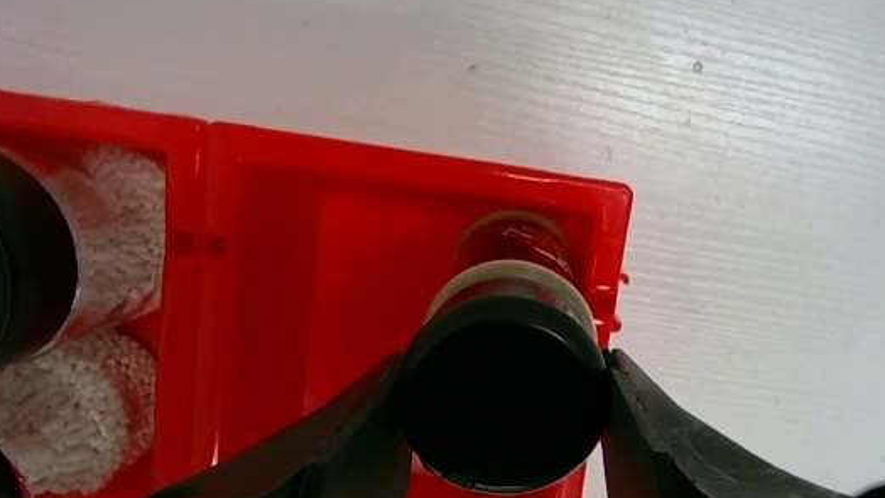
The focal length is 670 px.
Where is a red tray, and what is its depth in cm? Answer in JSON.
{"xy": [313, 243], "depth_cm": 25.6}
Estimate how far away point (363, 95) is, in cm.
26.0
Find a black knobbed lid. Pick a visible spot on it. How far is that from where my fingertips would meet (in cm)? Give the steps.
Where the fingertips would meet: pixel (508, 364), depth ~ 14.9 cm
Black knobbed lid: pixel (31, 243), depth ~ 16.4 cm
Forward = object depth - fingertip depth = 16.4 - 14.9 = 1.5 cm
Right of the fingertips ~ -11.9 cm
Down from the fingertips ~ -2.8 cm
Straight-line distance = sqrt(forward**2 + right**2 + down**2) = sqrt(1.5**2 + (-11.9)**2 + (-2.8)**2) = 12.3 cm
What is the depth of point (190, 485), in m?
0.078
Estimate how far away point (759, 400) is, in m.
0.284
